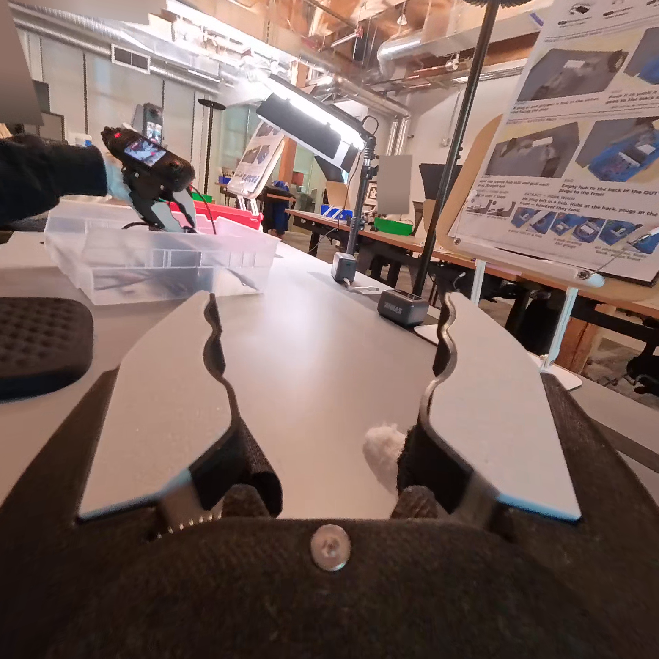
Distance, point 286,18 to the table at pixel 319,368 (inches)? Approximately 228.2 in.
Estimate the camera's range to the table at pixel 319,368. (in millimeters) It's about 401 mm away.
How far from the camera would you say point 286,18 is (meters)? Maybe 4.338 m.
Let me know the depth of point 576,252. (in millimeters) Somewhere near 423 mm.
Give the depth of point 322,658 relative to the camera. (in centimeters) Around 4.2 cm.
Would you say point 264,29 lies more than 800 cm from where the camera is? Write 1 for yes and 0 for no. 0
